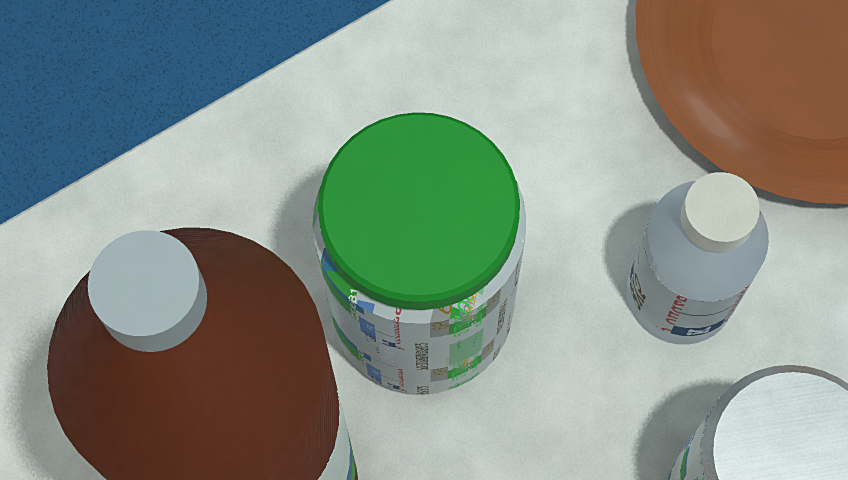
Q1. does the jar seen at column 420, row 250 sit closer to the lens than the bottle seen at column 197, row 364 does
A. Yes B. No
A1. B.

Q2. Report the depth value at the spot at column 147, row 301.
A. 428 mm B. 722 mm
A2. A.

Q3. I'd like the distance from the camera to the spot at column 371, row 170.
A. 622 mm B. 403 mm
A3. A.

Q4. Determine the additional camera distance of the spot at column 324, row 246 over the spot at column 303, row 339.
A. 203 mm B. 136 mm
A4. B.

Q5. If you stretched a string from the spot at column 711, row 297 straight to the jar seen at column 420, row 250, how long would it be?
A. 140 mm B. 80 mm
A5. A.

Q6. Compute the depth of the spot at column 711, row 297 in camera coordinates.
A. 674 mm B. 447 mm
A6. A.

